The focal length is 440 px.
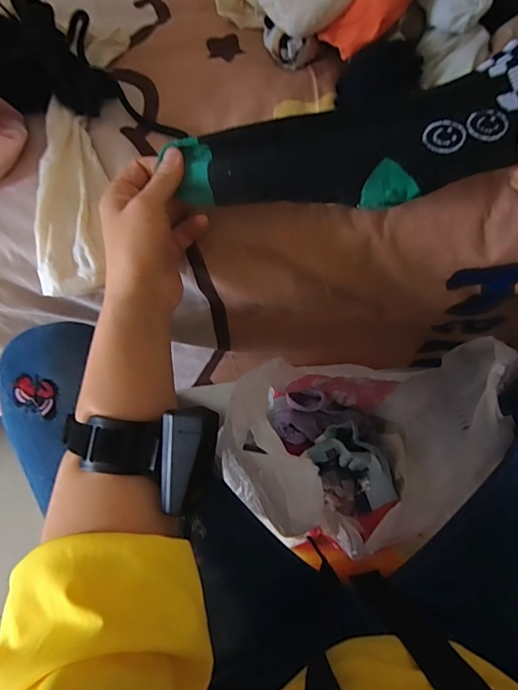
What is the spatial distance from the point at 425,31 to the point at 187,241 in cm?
28.4

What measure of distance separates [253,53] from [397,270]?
252 millimetres

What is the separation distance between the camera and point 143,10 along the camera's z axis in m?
0.468

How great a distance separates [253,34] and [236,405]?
1.231ft

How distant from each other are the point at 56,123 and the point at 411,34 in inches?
12.53

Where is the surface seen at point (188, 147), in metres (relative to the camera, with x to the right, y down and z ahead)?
(-0.052, -0.150, 0.335)

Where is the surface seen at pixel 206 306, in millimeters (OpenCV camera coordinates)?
(-51, -37, 435)

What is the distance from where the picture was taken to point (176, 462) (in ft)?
0.977

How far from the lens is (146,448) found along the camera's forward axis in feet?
0.998

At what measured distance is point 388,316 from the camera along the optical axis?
1.576 feet

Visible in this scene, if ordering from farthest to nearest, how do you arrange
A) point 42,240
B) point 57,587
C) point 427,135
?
point 42,240 → point 427,135 → point 57,587

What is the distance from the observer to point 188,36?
0.437 metres

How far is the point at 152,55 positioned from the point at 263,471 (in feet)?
1.408

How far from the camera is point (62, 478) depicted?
30.6 cm

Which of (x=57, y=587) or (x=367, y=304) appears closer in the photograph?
(x=57, y=587)

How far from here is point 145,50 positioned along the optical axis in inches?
17.06

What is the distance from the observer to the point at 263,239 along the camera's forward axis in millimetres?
380

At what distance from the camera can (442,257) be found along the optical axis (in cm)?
39.6

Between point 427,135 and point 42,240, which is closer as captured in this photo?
point 427,135

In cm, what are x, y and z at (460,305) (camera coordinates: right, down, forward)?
(21.0, -4.2, 45.6)

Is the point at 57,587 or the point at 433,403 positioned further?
the point at 433,403

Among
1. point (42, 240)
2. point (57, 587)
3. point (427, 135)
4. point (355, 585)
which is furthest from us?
point (355, 585)

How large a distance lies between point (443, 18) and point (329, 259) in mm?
230
